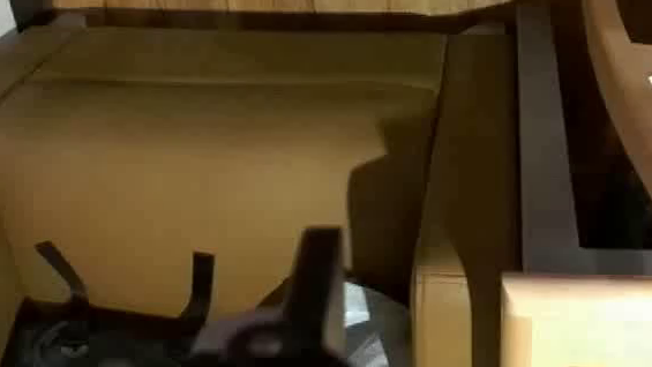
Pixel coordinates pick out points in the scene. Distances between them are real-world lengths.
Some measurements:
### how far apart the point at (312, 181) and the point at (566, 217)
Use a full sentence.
The vector from the point at (312, 181) to the point at (566, 217) has a length of 0.327 m.

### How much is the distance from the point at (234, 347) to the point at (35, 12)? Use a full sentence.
The estimated distance from the point at (35, 12) to the point at (234, 347) is 1.416 m.

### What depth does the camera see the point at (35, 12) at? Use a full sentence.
The distance between the lens and the point at (35, 12) is 1.423 m.

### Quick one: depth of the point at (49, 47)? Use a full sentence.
The point at (49, 47) appears at a camera distance of 1.311 m.

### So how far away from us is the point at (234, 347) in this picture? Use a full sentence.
The point at (234, 347) lies at roughly 0.116 m from the camera.

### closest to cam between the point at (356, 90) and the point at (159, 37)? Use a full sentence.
Of the point at (356, 90) and the point at (159, 37), the one in front from the camera's view is the point at (356, 90).

